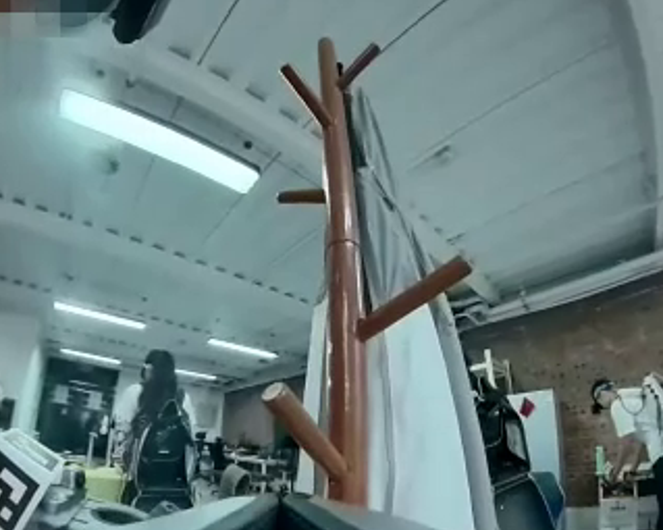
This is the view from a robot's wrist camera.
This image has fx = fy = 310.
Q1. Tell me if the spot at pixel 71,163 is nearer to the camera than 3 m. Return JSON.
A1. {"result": true}

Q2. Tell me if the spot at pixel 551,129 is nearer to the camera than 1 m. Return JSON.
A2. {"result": false}

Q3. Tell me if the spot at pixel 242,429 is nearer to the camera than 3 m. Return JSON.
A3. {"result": false}

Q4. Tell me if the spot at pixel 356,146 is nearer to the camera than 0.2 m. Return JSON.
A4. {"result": false}

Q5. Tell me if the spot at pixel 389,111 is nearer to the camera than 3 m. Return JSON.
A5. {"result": true}

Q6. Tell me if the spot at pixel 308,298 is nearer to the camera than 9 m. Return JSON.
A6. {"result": true}

